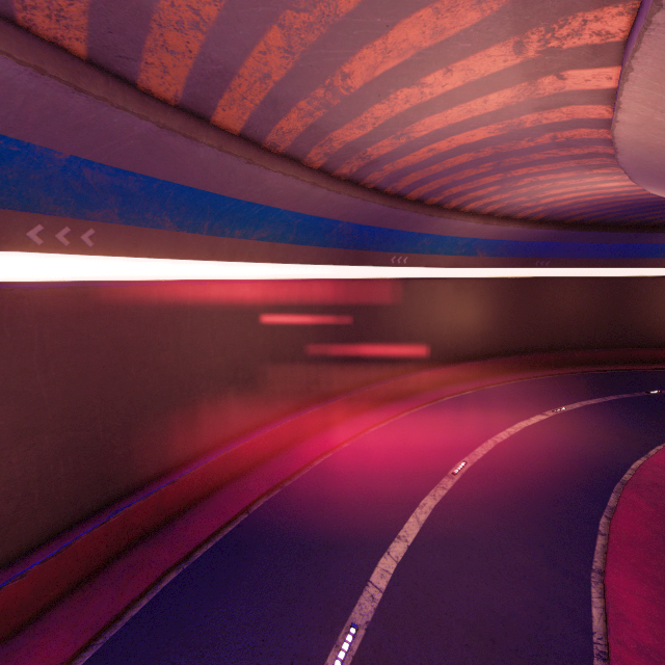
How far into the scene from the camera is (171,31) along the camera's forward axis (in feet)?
18.1

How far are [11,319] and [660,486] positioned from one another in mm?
20866

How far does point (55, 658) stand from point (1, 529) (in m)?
2.95

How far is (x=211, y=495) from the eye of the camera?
12.1m

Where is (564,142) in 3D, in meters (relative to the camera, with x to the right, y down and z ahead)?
(7.12, -5.81, 10.19)

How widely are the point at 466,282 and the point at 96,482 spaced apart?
23936 millimetres

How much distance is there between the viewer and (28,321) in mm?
7723

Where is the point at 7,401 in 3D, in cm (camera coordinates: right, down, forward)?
(-730, 155, 748)

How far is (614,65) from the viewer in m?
5.95

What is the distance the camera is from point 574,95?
7.31 metres

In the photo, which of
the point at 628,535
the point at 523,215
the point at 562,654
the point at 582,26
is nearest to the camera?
the point at 582,26

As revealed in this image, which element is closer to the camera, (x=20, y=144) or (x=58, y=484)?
(x=20, y=144)

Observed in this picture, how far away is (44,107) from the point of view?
18.6 feet

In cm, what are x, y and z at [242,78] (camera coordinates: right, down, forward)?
(-185, -522, 683)

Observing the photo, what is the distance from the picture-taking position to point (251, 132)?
873 cm

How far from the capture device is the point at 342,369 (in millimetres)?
18797

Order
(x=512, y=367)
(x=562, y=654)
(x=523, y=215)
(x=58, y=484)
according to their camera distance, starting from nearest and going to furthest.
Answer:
(x=562, y=654)
(x=58, y=484)
(x=523, y=215)
(x=512, y=367)

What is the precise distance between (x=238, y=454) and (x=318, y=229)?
1004 centimetres

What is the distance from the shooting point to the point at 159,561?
924 centimetres

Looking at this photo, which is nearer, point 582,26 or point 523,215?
point 582,26

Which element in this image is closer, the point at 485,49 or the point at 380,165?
the point at 485,49

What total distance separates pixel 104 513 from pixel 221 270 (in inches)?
335

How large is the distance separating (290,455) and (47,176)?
1236cm
